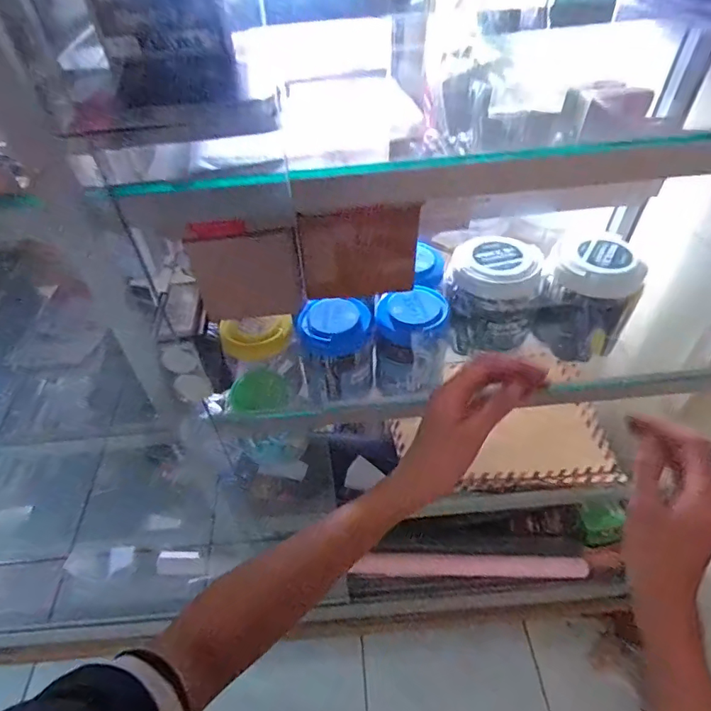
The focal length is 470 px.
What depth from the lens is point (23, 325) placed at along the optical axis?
18.62 inches

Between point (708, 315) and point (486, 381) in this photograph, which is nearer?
point (486, 381)

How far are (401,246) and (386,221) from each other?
0.109 feet

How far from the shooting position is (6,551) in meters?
0.633

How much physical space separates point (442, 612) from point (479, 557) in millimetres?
132

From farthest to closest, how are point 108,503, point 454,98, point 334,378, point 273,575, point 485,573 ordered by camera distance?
point 454,98 > point 485,573 > point 108,503 > point 334,378 > point 273,575

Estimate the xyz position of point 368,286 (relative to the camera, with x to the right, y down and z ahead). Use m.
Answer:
(0.014, -0.077, 0.512)

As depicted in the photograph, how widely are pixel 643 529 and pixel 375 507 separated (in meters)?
0.181

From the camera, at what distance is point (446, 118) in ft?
4.024

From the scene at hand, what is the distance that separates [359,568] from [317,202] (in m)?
0.568

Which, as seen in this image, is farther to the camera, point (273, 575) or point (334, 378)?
point (334, 378)

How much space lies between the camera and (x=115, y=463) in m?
0.675

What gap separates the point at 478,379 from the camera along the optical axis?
13.32 inches

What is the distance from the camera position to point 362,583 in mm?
748

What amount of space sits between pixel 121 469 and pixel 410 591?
498 millimetres

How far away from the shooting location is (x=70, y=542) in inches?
26.77

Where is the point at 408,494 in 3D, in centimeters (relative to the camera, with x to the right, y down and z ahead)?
(3.9, 10.1, 34.3)

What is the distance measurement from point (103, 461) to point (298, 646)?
47.7 centimetres

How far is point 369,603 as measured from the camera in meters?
0.768

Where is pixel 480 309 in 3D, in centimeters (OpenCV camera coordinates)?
(17.6, -6.6, 66.1)

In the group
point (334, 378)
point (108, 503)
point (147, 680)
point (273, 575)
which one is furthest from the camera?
point (108, 503)

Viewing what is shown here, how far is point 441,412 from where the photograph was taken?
0.341 metres

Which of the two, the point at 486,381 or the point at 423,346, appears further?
the point at 423,346
